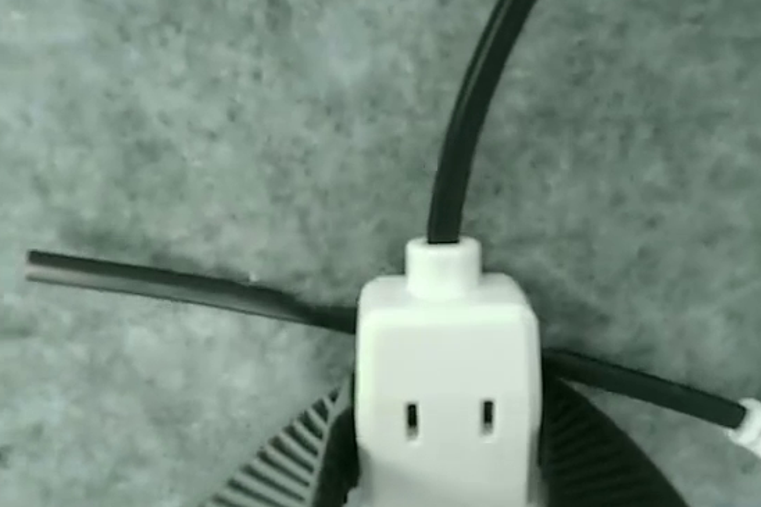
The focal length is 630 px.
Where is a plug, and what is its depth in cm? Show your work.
Location: (447, 403)
Endpoints: (356, 403), (540, 403)
Span in pixels = 540 − 356 = 184 px
Actual span ≈ 2.8 cm
Depth = focal length × actual span ÷ span in pixels = 630 × 2.8 ÷ 184 = 9.6 cm
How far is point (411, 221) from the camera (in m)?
0.107
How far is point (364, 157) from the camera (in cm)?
10.3
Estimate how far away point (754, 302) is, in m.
0.117
